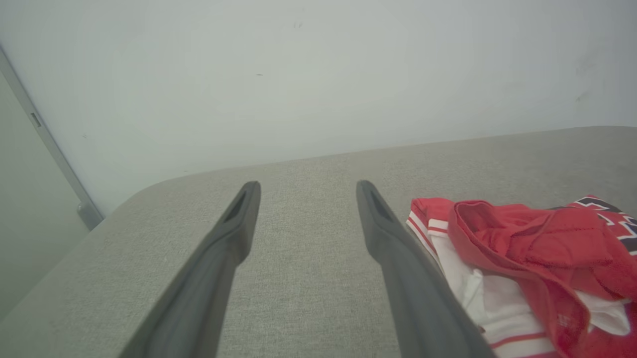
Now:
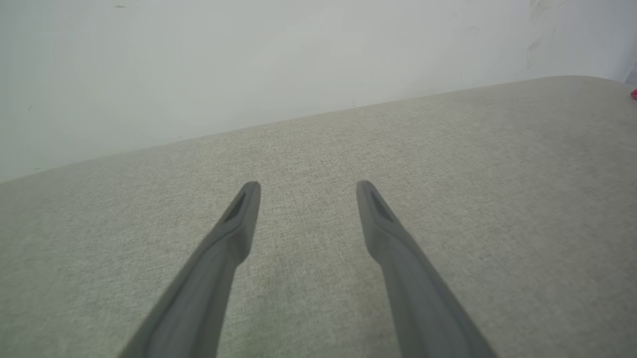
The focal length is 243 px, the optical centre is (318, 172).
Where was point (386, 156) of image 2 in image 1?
[426, 178]
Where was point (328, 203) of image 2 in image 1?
[388, 199]
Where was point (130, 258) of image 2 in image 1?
[286, 214]
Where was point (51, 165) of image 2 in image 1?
[195, 168]
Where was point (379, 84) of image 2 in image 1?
[433, 127]
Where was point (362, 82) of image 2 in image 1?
[418, 125]
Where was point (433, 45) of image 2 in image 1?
[481, 97]
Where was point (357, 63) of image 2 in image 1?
[414, 111]
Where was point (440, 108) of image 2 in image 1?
[474, 150]
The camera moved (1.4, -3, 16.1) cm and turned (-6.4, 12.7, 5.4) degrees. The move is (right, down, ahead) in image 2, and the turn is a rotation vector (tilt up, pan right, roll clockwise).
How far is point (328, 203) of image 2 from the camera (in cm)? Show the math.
Match in image 1: (388, 199)
Lens distortion: small
Corrected for the turn = (388, 199) rotated by (6.4, -12.7, -5.4) degrees = (333, 167)
Shift in y = 167 − 203 = -36 px
Pixels from centre = 167 − 172 = -5 px
Depth = (focal length × move down − pixels from centre × move ahead) ÷ shift = (243 × (-3) − (-5) × 16.1) ÷ (-36) = (-729 − (-80.5)) ÷ (-36) = -648.5 ÷ (-36) = 18.0 cm
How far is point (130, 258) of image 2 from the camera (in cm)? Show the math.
Match in image 1: (286, 214)
Lens distortion: small
Corrected for the turn = (286, 214) rotated by (6.4, -12.7, -5.4) degrees = (233, 193)
Shift in x = 233 − 130 = 103 px
Pixels from centre = 233 − 318 = -85 px
Depth = (focal length × move right − pixels from centre × move ahead) ÷ shift = (243 × 1.4 − (-85) × 16.1) ÷ 103 = (340.2 − (-1368.5)) ÷ 103 = 1708.7 ÷ 103 = 16.6 cm
